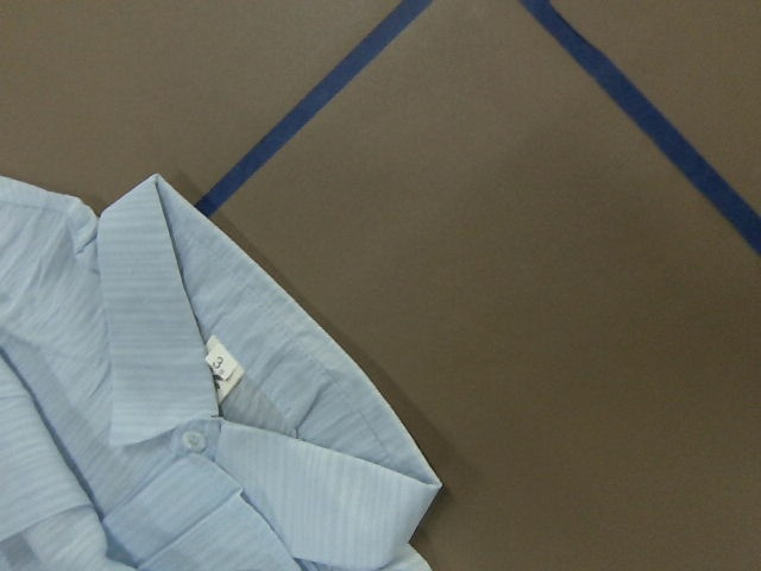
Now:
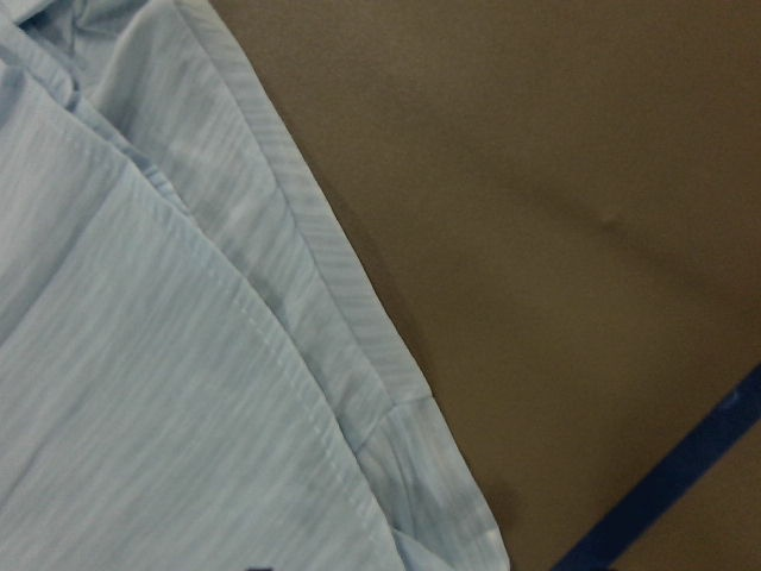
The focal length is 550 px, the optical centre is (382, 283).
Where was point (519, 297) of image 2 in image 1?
out of view
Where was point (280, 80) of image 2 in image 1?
out of view
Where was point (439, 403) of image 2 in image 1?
out of view
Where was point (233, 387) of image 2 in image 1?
out of view
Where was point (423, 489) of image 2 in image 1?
out of view
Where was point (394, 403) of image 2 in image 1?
out of view
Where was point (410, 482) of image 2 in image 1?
out of view
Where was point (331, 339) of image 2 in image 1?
out of view
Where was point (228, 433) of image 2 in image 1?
out of view
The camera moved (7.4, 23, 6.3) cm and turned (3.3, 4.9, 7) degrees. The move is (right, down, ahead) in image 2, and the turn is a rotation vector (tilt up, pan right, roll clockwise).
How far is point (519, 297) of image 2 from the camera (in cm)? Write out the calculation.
Match in image 1: out of view, so can't triangulate
Depth by eye ≈ 15.7 cm
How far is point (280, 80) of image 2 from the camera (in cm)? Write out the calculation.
Match in image 1: out of view, so can't triangulate
Depth by eye ≈ 17.1 cm
